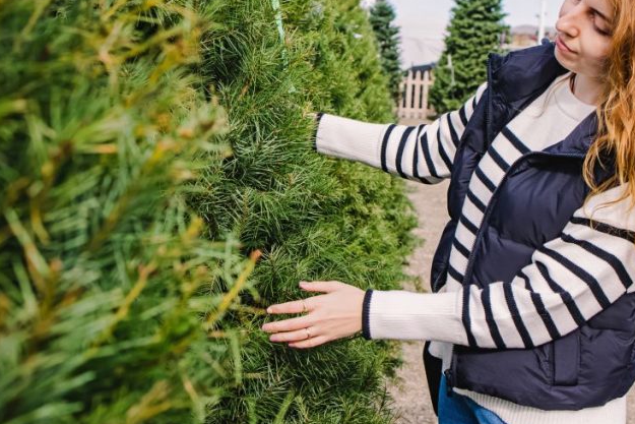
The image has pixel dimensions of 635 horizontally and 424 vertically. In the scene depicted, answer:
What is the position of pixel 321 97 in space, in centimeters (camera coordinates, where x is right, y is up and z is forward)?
(1, 41, 270)

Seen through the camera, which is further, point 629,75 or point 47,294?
point 629,75

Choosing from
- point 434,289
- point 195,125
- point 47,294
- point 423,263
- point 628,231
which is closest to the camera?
point 47,294

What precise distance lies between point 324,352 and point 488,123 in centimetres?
74

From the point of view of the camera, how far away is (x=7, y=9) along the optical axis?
26.2 inches

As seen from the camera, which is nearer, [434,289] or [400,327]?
[400,327]

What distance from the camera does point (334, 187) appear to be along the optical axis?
101 inches

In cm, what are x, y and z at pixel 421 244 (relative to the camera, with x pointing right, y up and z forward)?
(87, -27, 641)

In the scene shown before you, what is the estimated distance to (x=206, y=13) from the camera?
5.11 feet

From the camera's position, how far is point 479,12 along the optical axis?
61.9ft

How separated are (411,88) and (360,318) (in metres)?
20.1

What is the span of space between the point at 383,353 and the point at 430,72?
65.2 ft

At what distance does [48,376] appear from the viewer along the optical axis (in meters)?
0.67

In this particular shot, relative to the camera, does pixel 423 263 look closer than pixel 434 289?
No

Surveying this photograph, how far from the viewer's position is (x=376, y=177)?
3.89 metres

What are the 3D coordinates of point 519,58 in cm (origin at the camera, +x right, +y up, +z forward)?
(55, 41, 202)

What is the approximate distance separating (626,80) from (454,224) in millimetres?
602

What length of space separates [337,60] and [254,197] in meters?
1.98

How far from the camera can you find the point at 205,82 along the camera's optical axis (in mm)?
1710

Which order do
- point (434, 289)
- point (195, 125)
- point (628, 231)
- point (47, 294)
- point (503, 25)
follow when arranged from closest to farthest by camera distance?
point (47, 294) → point (195, 125) → point (628, 231) → point (434, 289) → point (503, 25)

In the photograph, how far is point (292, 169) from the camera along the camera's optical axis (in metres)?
1.87

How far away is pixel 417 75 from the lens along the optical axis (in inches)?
843

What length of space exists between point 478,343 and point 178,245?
3.86 feet
